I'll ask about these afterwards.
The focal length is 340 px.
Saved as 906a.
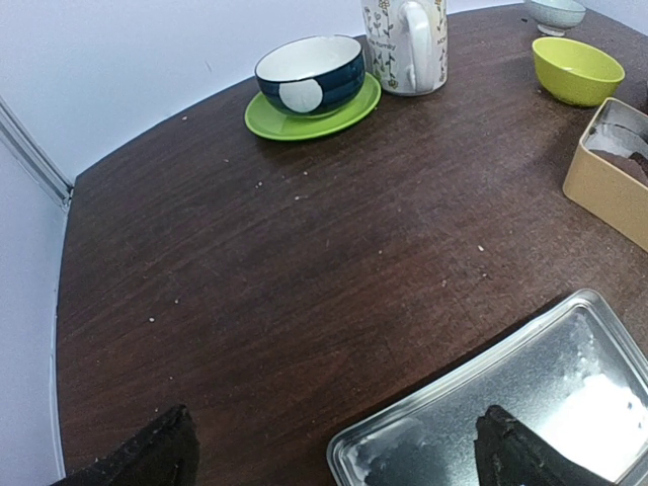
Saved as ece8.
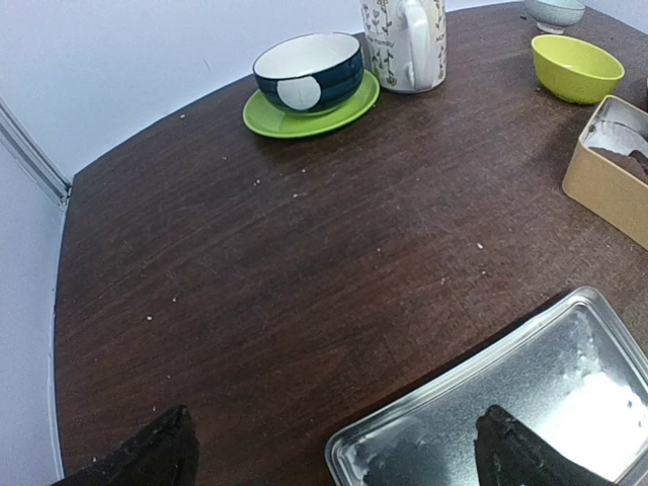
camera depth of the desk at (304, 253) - 25 cm
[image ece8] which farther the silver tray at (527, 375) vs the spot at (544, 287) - the spot at (544, 287)
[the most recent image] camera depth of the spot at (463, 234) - 23 cm
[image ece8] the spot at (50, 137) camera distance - 38 cm
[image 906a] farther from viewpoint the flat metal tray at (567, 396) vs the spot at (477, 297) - the spot at (477, 297)
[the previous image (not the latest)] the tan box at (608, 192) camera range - 19 cm
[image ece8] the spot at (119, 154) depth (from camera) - 41 cm
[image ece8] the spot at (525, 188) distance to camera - 24 cm
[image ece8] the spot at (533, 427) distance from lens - 15 cm
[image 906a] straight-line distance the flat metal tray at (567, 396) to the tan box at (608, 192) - 15 cm
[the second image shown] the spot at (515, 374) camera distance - 17 cm
